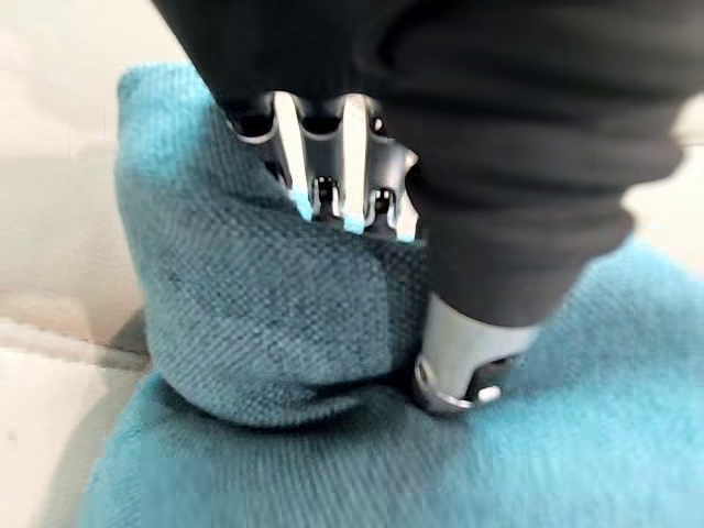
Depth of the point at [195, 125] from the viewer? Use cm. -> roughly 8.8cm
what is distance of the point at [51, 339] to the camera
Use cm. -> roughly 10.4cm
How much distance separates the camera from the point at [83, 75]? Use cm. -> roughly 10.9cm
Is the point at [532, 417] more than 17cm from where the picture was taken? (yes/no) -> no
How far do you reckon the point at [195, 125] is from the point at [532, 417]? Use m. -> roughly 0.123m
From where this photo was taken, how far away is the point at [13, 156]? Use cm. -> roughly 9.7cm
